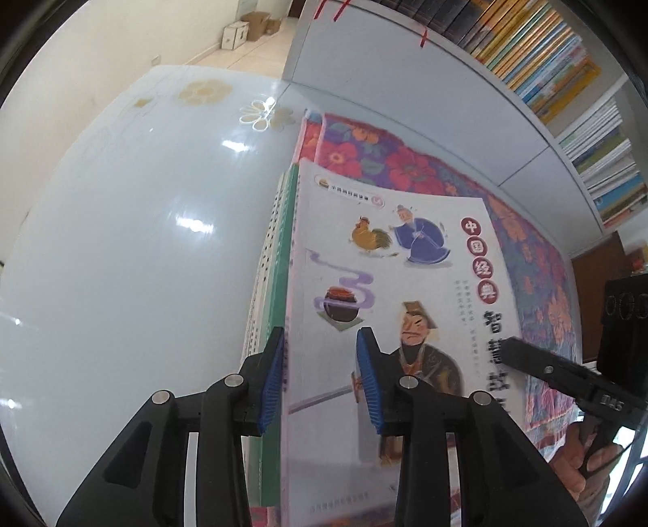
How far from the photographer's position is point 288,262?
0.137 metres

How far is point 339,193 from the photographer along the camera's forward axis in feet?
0.564

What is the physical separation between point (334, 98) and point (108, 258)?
0.390m

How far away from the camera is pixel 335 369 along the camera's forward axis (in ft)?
0.403

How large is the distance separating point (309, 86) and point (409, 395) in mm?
443

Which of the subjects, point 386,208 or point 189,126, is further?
point 189,126

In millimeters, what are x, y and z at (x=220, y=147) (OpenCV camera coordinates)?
(-115, -140, 244)

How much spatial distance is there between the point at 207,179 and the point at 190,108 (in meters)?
0.146

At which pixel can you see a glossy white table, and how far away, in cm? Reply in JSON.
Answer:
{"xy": [121, 243], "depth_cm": 17.6}

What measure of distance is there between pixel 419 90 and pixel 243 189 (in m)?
0.324

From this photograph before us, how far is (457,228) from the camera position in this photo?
0.183 m

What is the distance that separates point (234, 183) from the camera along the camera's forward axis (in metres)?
0.232

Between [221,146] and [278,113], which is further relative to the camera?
[278,113]

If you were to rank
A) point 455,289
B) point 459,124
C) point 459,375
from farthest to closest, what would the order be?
point 459,124 → point 455,289 → point 459,375

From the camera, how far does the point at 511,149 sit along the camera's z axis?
342mm

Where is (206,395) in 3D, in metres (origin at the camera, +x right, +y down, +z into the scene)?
(-0.037, 0.040, 0.068)

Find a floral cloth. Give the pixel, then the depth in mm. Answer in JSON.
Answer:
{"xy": [405, 170], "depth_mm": 301}

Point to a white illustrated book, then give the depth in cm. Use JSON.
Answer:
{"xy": [388, 283], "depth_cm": 15.6}

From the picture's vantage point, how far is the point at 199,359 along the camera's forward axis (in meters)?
0.169

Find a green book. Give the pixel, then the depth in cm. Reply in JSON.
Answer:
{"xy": [280, 283], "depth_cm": 13.0}

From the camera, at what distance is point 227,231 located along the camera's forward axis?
0.699 ft
